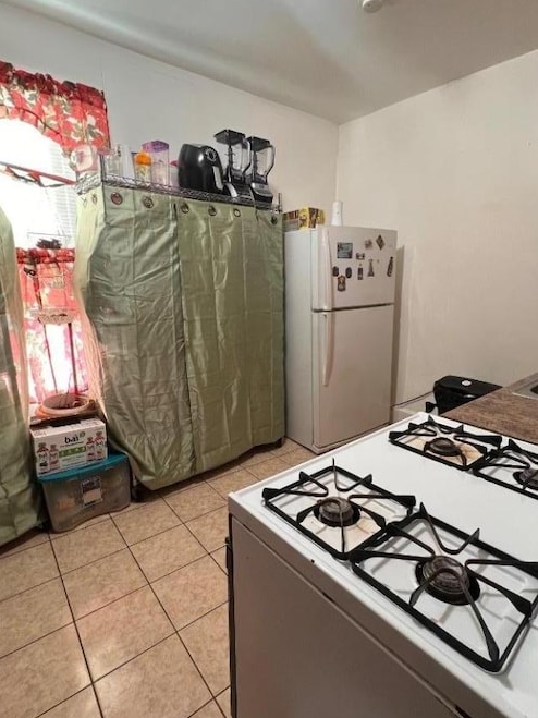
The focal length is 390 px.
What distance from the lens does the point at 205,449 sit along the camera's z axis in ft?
7.46

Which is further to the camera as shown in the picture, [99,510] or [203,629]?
[99,510]

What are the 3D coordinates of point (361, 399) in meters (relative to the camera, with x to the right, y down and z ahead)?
(0.65, 0.29, 2.68)

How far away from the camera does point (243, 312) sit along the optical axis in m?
2.32

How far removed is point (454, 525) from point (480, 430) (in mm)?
473

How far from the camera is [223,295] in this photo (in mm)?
2205

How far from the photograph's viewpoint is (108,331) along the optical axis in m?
1.89

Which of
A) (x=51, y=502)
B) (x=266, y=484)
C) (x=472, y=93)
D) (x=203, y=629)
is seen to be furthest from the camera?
(x=472, y=93)

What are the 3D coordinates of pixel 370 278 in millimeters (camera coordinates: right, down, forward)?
(671, -521, 2533)

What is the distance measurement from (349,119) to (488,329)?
1885mm

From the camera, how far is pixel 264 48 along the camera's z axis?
2070 millimetres

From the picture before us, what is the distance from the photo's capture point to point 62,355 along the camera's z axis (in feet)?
6.96

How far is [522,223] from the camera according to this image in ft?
7.14

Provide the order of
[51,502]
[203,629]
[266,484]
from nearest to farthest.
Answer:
[266,484] < [203,629] < [51,502]

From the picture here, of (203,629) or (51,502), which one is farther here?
(51,502)

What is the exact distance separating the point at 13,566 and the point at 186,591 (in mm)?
781

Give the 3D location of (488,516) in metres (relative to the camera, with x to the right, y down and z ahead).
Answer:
(0.39, 0.28, 0.66)

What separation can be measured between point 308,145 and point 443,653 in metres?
3.14

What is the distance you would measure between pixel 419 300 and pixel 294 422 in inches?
49.3

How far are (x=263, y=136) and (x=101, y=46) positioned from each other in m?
1.02

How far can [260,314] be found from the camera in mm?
2422

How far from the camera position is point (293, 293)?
2541 millimetres

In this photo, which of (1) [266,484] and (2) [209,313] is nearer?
(1) [266,484]
